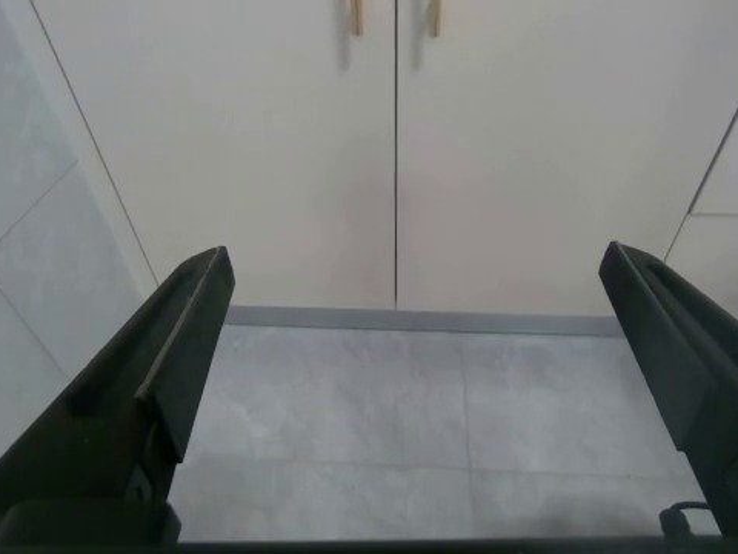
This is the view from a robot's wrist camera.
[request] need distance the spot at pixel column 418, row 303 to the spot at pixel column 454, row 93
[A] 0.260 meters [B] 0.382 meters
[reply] B
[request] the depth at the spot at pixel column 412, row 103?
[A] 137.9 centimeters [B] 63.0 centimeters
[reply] B
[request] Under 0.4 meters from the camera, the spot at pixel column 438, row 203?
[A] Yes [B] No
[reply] B
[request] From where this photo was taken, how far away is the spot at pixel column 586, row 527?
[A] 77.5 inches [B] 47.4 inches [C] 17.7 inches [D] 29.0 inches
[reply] D
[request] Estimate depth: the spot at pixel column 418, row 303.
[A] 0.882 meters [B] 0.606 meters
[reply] A
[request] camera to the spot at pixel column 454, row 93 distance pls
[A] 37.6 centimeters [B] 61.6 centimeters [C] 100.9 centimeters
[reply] B
